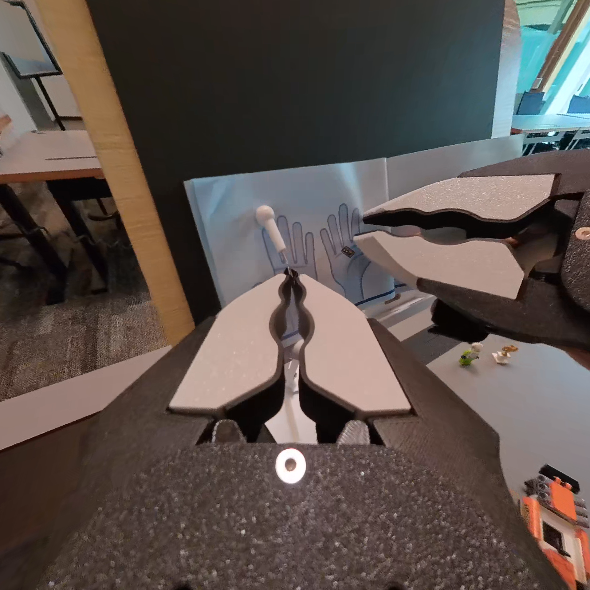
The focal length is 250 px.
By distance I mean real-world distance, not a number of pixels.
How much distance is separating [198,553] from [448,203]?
0.168 meters

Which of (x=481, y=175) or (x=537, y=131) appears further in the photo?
(x=537, y=131)

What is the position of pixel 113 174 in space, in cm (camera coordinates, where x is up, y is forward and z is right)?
(5.2, 10.7, -7.9)

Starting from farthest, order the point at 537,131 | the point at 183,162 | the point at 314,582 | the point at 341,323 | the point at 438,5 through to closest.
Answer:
1. the point at 537,131
2. the point at 438,5
3. the point at 183,162
4. the point at 341,323
5. the point at 314,582

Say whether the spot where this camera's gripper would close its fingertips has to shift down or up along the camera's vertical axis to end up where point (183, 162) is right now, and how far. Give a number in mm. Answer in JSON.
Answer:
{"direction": "up", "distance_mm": 54}

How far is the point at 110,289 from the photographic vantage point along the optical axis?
1.446 meters

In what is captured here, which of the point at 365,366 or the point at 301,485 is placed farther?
the point at 365,366

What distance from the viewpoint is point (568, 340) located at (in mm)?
97

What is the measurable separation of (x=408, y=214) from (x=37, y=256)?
2306 mm

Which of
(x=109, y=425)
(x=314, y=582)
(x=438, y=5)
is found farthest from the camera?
(x=438, y=5)

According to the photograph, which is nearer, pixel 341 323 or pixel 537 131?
pixel 341 323

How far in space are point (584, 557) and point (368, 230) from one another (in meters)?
0.334

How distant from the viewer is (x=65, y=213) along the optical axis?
1.315 metres

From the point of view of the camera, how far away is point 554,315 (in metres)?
0.102

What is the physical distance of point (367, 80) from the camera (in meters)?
0.150

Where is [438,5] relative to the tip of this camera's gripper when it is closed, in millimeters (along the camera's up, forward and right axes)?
(178, 17, 94)

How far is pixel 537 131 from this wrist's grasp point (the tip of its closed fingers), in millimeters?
3472

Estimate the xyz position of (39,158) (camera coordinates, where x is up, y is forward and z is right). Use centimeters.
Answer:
(57.8, 104.6, -107.8)

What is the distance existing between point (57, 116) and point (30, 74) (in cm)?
76.5

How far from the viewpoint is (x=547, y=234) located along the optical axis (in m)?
0.122

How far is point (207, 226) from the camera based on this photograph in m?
0.130

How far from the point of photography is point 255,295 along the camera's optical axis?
10.7 centimetres

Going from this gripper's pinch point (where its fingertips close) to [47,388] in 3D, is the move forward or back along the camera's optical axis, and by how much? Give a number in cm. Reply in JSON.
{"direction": "forward", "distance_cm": 16.0}

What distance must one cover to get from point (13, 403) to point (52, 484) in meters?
0.122

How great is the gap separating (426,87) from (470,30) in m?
0.058

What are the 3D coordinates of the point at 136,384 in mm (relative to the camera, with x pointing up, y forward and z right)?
(-25, 68, -44)

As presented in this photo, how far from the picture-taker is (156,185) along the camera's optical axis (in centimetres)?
11.6
